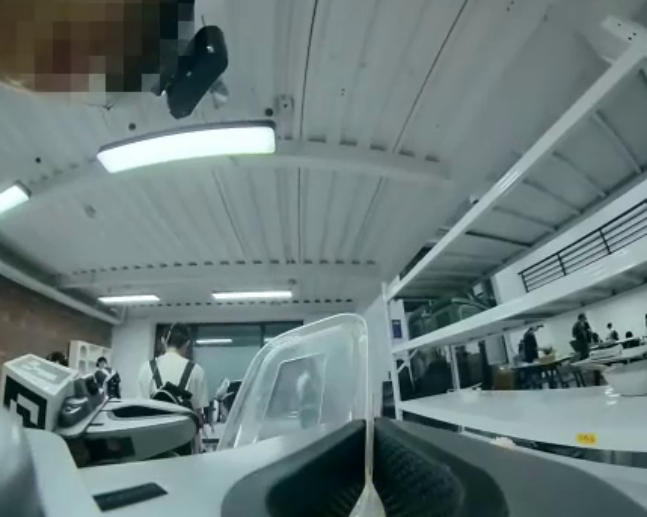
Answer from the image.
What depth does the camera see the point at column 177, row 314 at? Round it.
~4.75m
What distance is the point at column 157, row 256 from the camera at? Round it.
~3.07m
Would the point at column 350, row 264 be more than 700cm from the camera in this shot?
no
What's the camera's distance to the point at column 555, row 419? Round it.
~0.37m
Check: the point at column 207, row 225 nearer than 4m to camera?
yes
